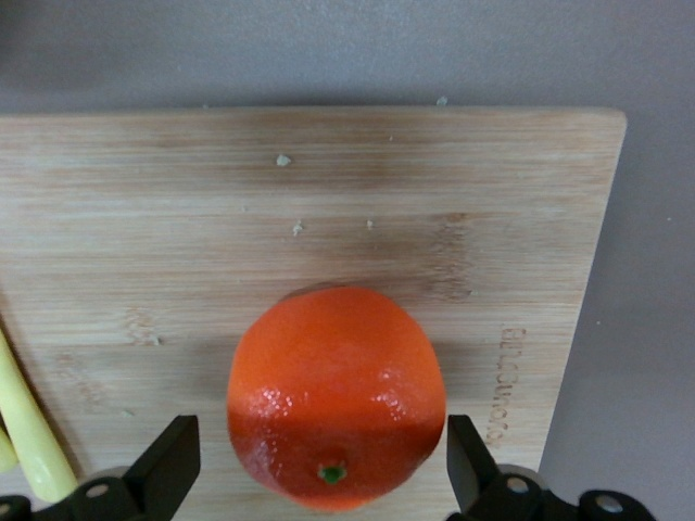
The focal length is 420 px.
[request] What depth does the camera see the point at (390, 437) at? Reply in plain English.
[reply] The depth of the point at (390, 437) is 12.2cm.
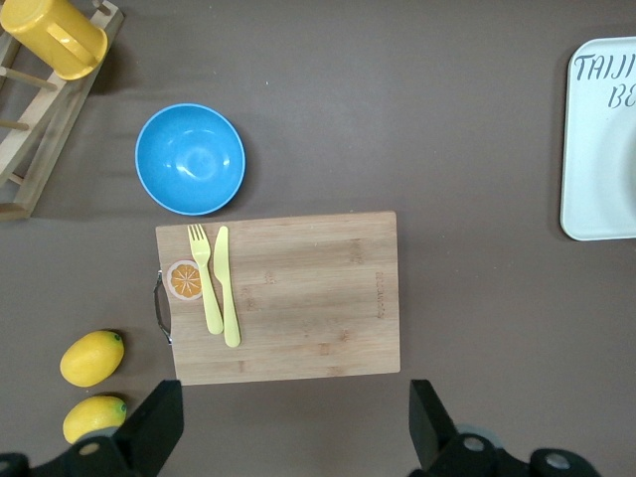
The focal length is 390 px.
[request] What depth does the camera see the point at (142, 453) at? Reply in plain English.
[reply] The depth of the point at (142, 453) is 11.7cm.
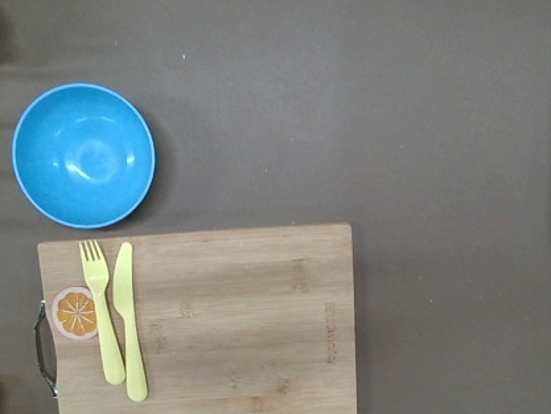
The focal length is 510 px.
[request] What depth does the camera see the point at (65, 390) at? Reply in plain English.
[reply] The depth of the point at (65, 390) is 53.1cm.
